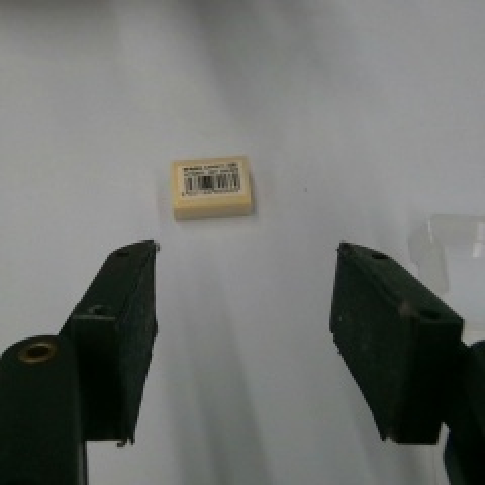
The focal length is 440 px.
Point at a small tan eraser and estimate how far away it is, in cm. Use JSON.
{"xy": [213, 195], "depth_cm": 17.9}
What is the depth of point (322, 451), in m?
0.15
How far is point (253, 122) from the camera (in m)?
0.21
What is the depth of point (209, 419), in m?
0.16
